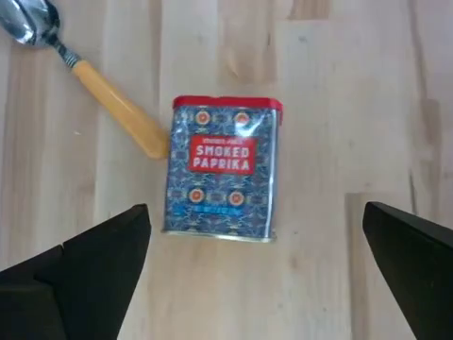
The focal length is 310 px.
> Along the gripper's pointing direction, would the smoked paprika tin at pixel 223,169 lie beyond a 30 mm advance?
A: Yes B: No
A
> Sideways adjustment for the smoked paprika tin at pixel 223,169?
left by 18 mm
